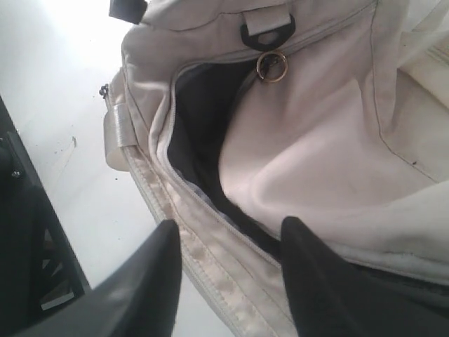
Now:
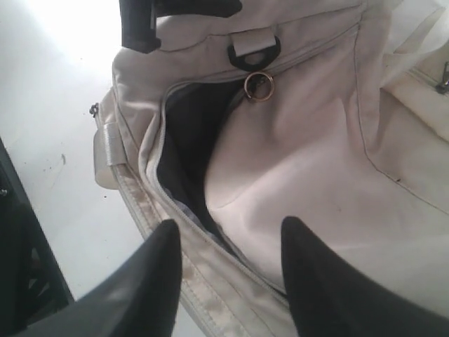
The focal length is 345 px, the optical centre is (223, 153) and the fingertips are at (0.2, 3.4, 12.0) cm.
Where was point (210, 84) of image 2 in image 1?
[221, 64]
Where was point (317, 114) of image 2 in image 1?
[331, 95]
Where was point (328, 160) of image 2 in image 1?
[342, 142]
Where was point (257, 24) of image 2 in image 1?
[270, 2]
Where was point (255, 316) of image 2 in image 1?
[267, 296]
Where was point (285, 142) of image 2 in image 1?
[298, 124]
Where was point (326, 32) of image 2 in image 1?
[343, 10]
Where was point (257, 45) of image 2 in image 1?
[271, 24]
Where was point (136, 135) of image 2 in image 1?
[146, 116]
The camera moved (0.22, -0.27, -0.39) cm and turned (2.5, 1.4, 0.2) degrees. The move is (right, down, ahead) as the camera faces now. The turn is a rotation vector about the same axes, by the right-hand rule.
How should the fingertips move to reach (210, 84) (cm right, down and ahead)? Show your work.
In image 1: (221, 64)
Lens distortion: small
With the camera's turn undone = (221, 64) rotated by (-2.5, -1.4, -0.2) degrees = (212, 80)
Shift in y = 80 − 84 = -4 px, too small to triangulate
Depth ≈ 31.0 cm
Right of the camera = (x − centre x) × depth ÷ focal length = (210 − 223) × 31.0 ÷ 345 = -1.2 cm
Down from the camera = (y − centre y) × depth ÷ focal length = (84 − 153) × 31.0 ÷ 345 = -6.2 cm
From the fingertips = (right, down, depth) − fingertips = (-1.2, -6.2, 31.0) − (0.2, 3.4, 12.0) = (-1.4, -9.6, 19.0) cm
Would closing now pinch that exact spot? no
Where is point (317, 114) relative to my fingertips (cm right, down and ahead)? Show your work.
In image 1: (331, 95)
Lens distortion: small
With the camera's turn undone = (331, 95) rotated by (-2.5, -1.4, -0.2) degrees = (321, 110)
Shift in x = 321 − 317 = 4 px, too small to triangulate
Depth ≈ 31.5 cm
Right of the camera = (x − centre x) × depth ÷ focal length = (317 − 223) × 31.5 ÷ 345 = 8.6 cm
Down from the camera = (y − centre y) × depth ÷ focal length = (114 − 153) × 31.5 ÷ 345 = -3.6 cm
From the fingertips = (right, down, depth) − fingertips = (8.6, -3.6, 31.5) − (0.2, 3.4, 12.0) = (8.4, -7.0, 19.5) cm
Would closing now pinch that exact spot? no
